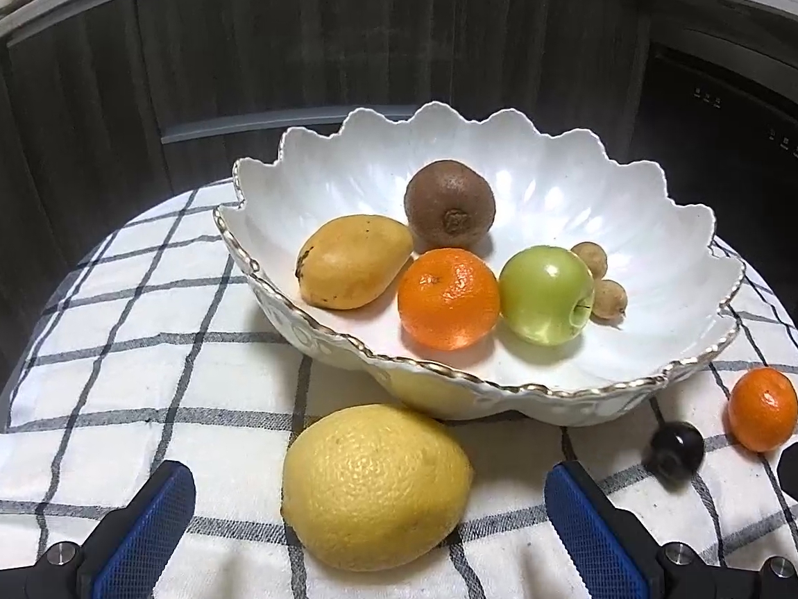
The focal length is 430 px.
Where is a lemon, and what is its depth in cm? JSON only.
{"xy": [376, 479], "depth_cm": 11.2}
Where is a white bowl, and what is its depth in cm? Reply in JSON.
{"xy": [561, 191], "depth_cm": 28.8}
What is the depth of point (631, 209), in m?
0.25
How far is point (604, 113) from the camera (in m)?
0.71
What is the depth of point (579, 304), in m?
0.18
